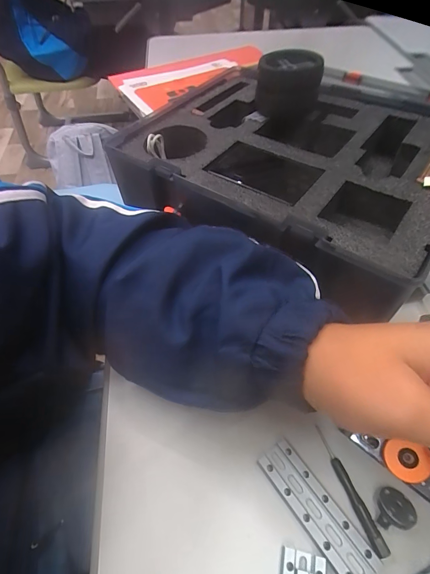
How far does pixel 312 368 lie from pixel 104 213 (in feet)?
0.649

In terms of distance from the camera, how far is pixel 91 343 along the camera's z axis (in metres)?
0.248

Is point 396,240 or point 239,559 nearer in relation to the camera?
point 239,559

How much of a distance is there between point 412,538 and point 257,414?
4.35 inches

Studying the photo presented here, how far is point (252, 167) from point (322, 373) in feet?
0.679

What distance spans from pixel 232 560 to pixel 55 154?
44.45 inches

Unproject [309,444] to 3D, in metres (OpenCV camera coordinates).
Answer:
(0.065, 0.109, 0.220)

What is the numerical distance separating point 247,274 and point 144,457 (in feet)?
0.465

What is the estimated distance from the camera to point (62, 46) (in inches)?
40.78

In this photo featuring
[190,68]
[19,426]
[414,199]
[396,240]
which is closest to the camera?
[396,240]

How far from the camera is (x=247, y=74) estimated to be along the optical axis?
408mm

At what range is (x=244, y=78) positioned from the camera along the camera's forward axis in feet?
1.350

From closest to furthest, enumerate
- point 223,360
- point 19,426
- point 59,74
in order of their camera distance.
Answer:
point 223,360
point 19,426
point 59,74

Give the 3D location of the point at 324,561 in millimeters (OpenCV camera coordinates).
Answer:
(61, 152, 178)

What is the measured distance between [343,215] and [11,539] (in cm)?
40.4

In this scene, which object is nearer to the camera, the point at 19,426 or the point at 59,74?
the point at 19,426

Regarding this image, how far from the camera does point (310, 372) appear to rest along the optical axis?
0.151 metres

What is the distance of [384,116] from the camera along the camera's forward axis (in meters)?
0.330

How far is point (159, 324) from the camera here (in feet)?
0.645

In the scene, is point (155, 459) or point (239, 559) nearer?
point (239, 559)

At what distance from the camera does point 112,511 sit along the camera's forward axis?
20.0cm

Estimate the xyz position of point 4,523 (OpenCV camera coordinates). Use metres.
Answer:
(-0.172, 0.193, 0.261)

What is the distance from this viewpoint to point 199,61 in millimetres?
579
